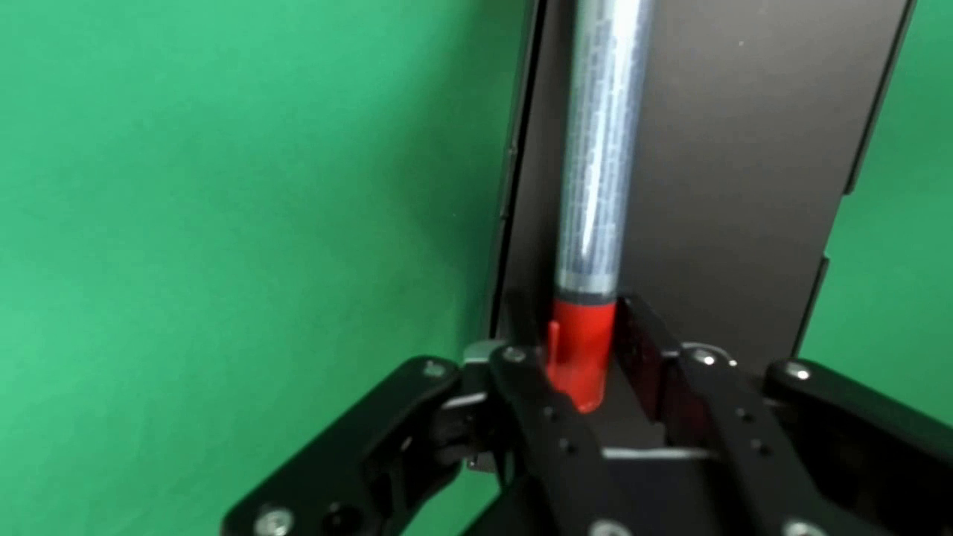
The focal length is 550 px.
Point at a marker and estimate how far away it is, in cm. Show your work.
Location: (602, 164)
Edges: (561, 201), (625, 207)
Size in the image = sqrt((625 - 561)^2 + (207 - 201)^2) = 64 px
Real size: about 1.7 cm
Depth = focal length * real size / size in the image = 550 * 1.7 / 64 = 14.6 cm
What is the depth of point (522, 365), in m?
0.124
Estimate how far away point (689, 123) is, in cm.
15.5
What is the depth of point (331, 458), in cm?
9.3
